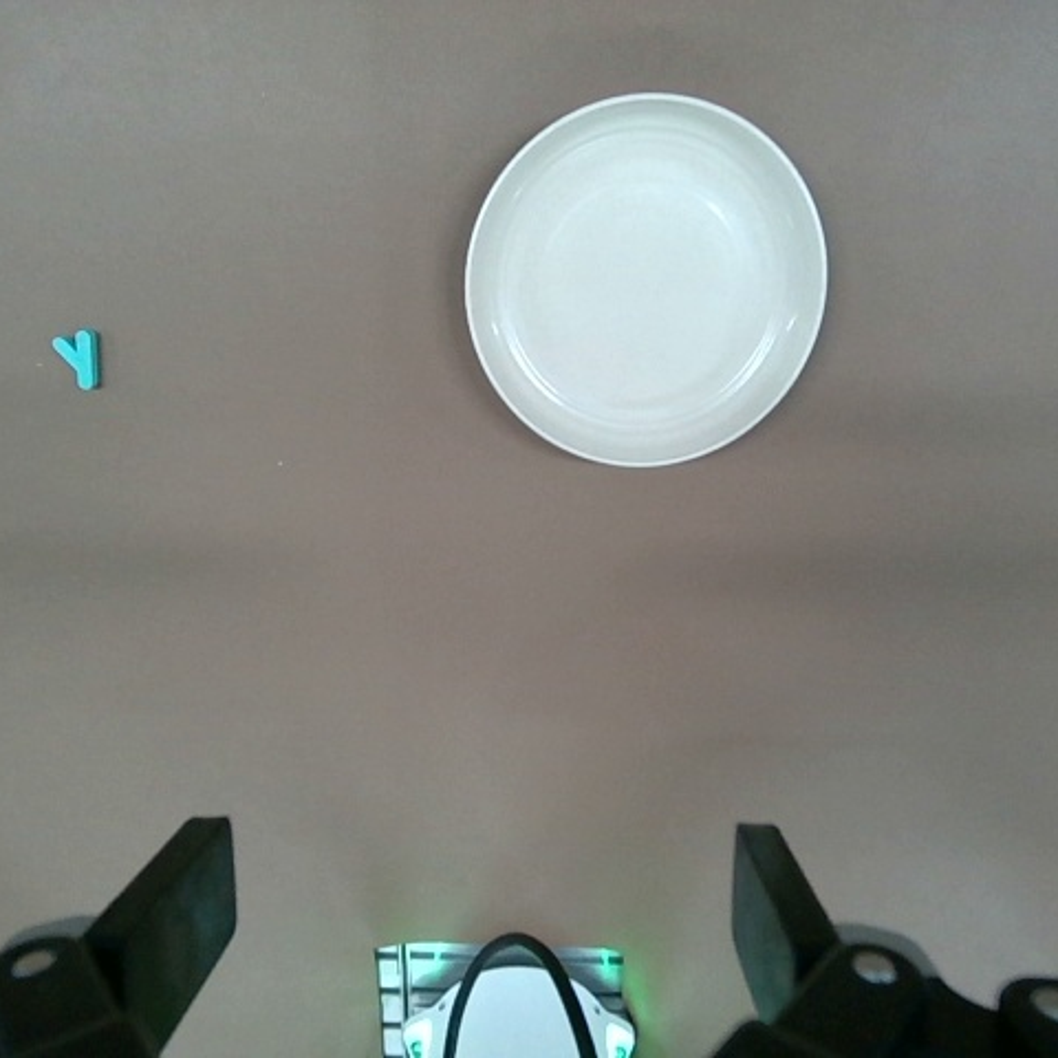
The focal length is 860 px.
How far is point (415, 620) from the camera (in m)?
0.567
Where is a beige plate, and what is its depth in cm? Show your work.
Location: (644, 278)
Opposite edges: (646, 95), (646, 466)
Apparent size = 466 − 95 = 371 px
Physical size ≈ 19.7 cm
Depth = focal length × physical size ÷ apparent size = 860 × 19.7 ÷ 371 = 45.7 cm
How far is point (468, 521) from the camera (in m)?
0.541
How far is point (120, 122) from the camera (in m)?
0.459
